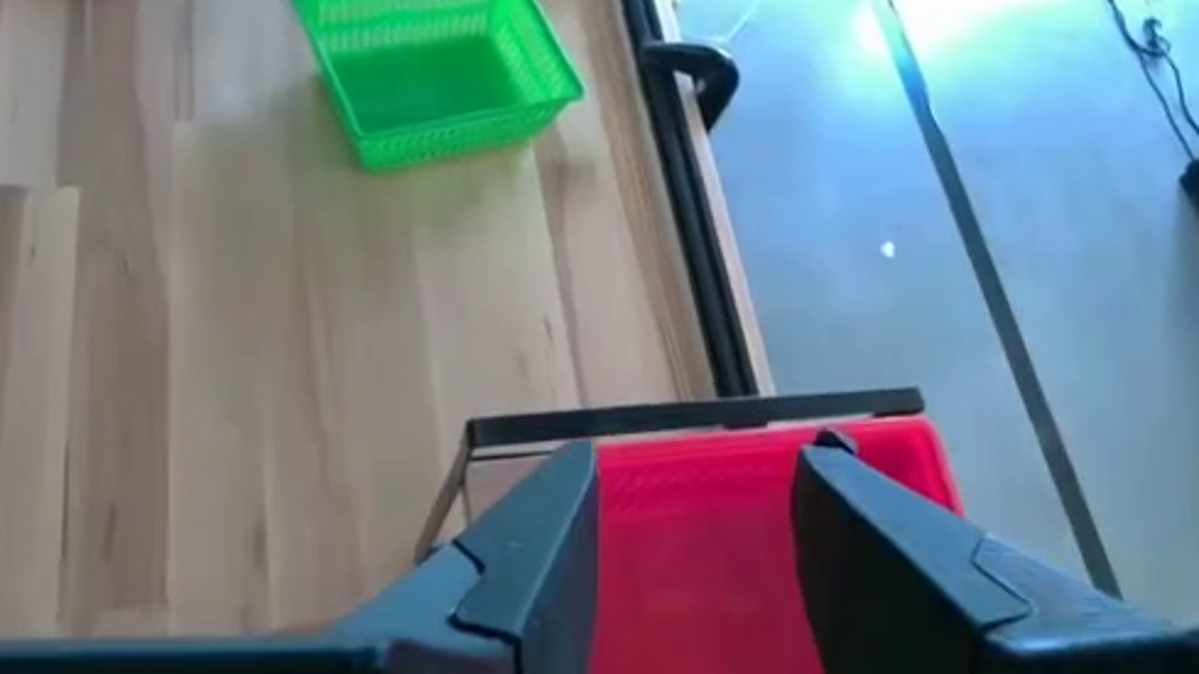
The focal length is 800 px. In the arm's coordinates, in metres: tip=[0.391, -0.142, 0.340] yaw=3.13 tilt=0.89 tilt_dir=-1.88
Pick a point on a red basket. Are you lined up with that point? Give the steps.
Red basket: at (700, 604)
Where the gripper would land if lowered straight down: (404, 670)
Offset right in the image ≈ 0.096 m
Offset up in the image ≈ 0.017 m
Image right, in the arm's axes = (cos(yaw), sin(yaw)) = (cos(3.13), sin(3.13)) = (-1.000, 0.012)
Image up, in the arm's axes = (-sin(yaw), cos(yaw)) = (-0.012, -1.000)
Move = offset right * image right + offset up * image up = 0.096 * (-1.000, 0.012) + 0.017 * (-0.012, -1.000) = (-0.096, -0.016) m
New position = tip + move = (0.391, -0.142) + (-0.096, -0.016) = (0.295, -0.158) m
Distance to move = sqrt((-0.096)^2 + (-0.016)^2) = 0.097 m
Lined up (within 0.02 m)? 0.097 >= 0.02, so no
